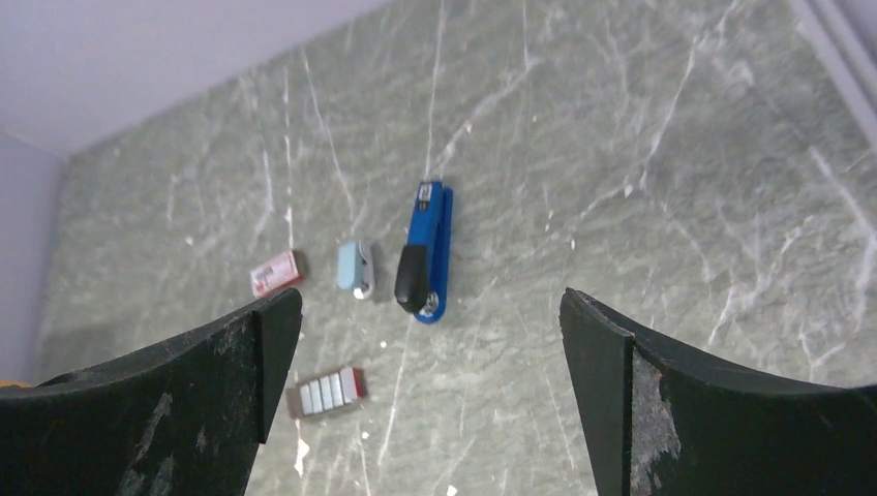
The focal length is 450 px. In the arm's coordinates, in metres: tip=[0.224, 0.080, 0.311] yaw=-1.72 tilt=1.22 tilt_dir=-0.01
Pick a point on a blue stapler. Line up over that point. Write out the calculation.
Blue stapler: pixel (421, 276)
Going straight down, the gripper lands at: (559, 364)
Error right in the image ~ -0.118 m
Error up in the image ~ 0.083 m
Image right, in the arm's axes = (cos(yaw), sin(yaw)) = (cos(-1.72), sin(-1.72)) = (-0.149, -0.989)
Image up, in the arm's axes = (-sin(yaw), cos(yaw)) = (0.989, -0.149)
Move = error right * image right + error up * image up = -0.118 * (-0.149, -0.989) + 0.083 * (0.989, -0.149) = (0.100, 0.104) m
Target = tip + move = (0.224, 0.080) + (0.100, 0.104) = (0.324, 0.184) m
Length of the move = sqrt(0.100**2 + 0.104**2) = 0.144 m
Lined up before the move (within 0.02 m)? 0.144 >= 0.02, so no
